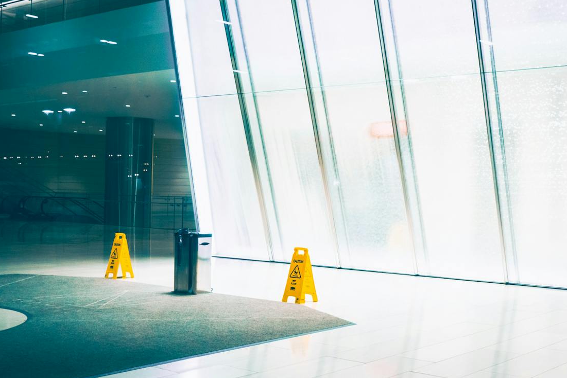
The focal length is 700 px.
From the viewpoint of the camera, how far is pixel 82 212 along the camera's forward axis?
3154 cm

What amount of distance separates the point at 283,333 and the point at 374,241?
598cm

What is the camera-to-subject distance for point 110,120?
28.3 metres

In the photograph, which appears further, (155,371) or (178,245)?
(178,245)

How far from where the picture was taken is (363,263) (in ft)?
43.0

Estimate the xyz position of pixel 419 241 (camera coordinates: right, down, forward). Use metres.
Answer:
(2.44, 0.93, 12.24)

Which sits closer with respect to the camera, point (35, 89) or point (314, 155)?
point (314, 155)

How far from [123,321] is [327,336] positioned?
2.27 metres

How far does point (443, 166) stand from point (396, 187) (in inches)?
43.2

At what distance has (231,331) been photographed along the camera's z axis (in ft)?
23.6

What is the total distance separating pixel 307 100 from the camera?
13119 millimetres

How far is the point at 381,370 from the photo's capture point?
570 cm

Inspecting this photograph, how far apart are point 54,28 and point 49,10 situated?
66 cm

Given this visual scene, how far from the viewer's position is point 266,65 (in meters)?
13.5

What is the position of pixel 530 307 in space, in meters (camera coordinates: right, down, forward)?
(3.23, 1.55, 8.84)

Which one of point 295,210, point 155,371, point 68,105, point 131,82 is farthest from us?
point 68,105

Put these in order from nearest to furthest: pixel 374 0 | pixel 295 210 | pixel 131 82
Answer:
pixel 374 0
pixel 295 210
pixel 131 82

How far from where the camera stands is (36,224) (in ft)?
92.7

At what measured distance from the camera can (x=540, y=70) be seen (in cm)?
995

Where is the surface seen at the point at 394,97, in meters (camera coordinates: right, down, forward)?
(1.93, -1.58, 11.91)

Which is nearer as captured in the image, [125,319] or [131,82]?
[125,319]

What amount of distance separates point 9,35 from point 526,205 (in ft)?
61.5

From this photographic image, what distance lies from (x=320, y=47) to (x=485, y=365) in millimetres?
8041
